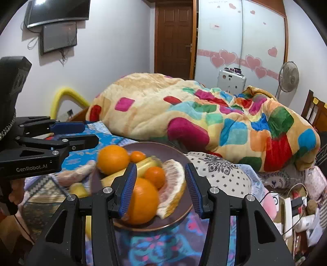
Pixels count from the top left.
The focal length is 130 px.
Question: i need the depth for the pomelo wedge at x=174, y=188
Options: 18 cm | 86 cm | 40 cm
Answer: 18 cm

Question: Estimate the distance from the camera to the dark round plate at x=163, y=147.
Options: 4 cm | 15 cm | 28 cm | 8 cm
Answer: 28 cm

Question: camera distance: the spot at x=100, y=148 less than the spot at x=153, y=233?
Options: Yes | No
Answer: No

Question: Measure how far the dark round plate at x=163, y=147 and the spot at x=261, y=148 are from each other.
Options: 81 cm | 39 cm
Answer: 39 cm

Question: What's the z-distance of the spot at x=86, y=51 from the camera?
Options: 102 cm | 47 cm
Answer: 102 cm

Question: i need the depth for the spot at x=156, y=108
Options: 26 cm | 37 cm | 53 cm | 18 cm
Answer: 53 cm

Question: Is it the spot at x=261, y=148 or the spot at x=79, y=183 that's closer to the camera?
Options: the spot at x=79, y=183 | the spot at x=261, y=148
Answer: the spot at x=79, y=183

